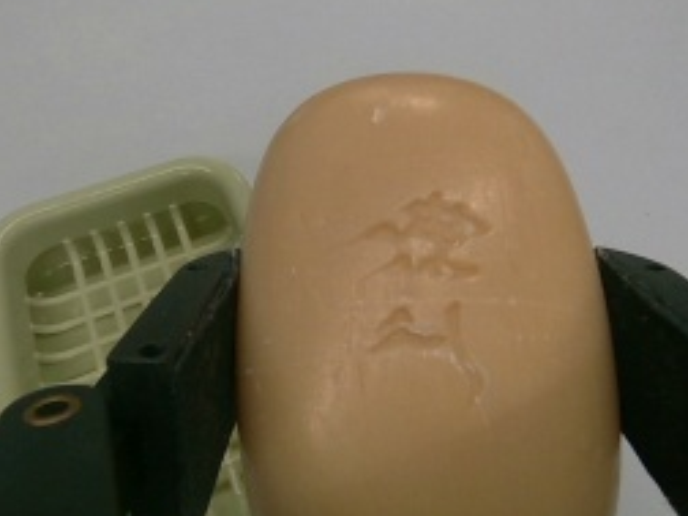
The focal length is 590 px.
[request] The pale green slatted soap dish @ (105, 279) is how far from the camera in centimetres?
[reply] 19.1 centimeters.
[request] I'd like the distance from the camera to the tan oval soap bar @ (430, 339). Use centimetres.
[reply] 7.5 centimeters.
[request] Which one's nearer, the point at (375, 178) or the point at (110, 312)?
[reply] The point at (375, 178).
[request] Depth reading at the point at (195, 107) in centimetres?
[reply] 25.2 centimeters.
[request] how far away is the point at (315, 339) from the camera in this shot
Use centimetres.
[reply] 7.8 centimeters.
